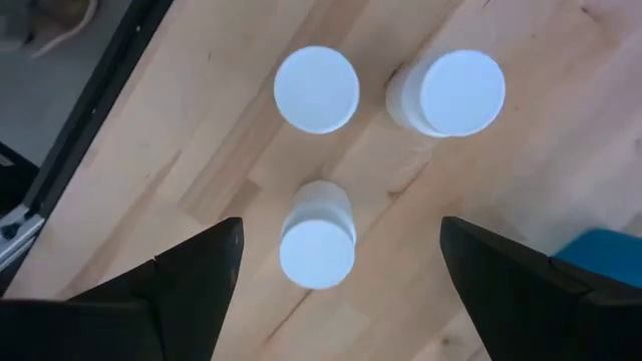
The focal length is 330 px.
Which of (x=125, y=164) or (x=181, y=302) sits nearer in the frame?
(x=181, y=302)

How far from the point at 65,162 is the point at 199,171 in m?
0.094

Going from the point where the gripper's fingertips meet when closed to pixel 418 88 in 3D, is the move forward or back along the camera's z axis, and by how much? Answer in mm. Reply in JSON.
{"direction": "forward", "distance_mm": 27}

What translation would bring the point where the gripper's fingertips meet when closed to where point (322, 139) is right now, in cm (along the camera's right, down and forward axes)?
(-0.8, -4.3, 10.0)

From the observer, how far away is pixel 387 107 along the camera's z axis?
198 mm

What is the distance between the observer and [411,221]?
0.219 m

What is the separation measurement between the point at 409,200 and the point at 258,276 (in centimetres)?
11.8

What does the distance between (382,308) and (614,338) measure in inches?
7.63

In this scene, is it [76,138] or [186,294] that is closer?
[186,294]

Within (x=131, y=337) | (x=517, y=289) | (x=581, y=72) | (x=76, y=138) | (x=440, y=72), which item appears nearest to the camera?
(x=131, y=337)

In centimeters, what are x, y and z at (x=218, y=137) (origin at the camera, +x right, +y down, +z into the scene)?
(-6.5, -2.6, 21.2)

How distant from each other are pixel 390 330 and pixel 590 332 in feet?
0.657

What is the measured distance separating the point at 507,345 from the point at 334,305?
6.67 inches

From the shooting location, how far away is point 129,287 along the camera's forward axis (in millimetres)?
61

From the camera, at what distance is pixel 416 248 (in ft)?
0.732

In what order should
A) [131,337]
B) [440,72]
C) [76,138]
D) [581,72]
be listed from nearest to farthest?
[131,337]
[440,72]
[581,72]
[76,138]

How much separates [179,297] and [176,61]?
17.8 cm

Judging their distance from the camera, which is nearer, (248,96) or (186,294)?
(186,294)

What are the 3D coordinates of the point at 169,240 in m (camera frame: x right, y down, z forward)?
(-0.105, 0.043, 0.229)

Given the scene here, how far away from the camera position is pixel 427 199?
21.5 cm

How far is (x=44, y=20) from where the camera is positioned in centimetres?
20.4

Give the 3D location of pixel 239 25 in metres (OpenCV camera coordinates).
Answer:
(-0.048, -0.092, 0.196)

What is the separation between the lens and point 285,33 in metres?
0.196

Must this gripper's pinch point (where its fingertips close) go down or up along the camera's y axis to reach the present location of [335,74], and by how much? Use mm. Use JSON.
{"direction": "up", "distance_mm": 61}

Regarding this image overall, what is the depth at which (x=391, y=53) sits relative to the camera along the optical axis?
0.197 m

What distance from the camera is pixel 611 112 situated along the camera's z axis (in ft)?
0.653

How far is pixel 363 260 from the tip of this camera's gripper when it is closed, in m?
0.125
